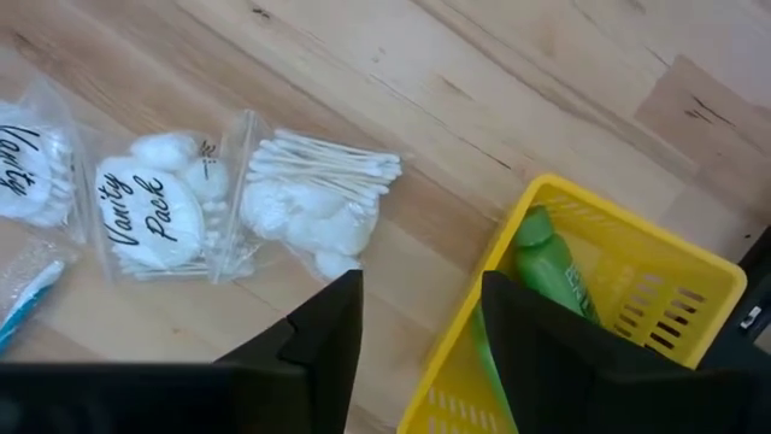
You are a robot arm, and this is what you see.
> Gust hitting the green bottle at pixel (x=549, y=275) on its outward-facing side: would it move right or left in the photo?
left
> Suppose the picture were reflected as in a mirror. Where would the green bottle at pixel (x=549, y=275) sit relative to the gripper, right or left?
left
